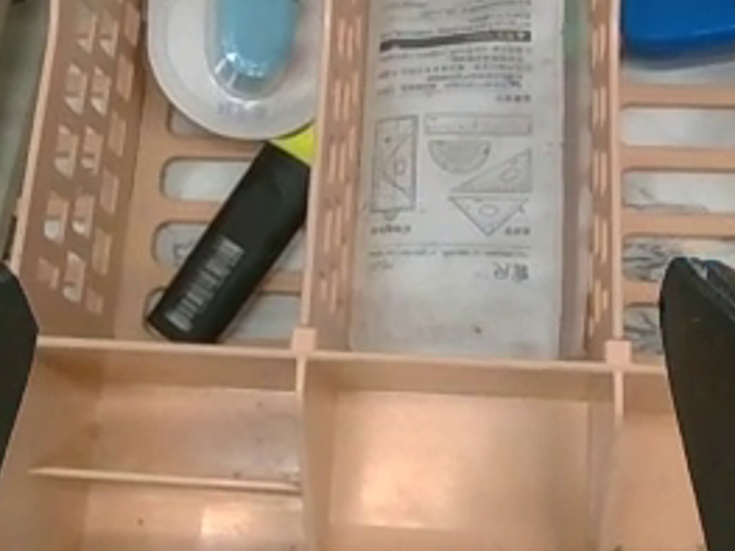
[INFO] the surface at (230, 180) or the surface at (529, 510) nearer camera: surface at (529, 510)
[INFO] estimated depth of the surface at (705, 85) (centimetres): 38
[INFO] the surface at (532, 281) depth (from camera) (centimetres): 36
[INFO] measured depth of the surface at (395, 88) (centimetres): 38
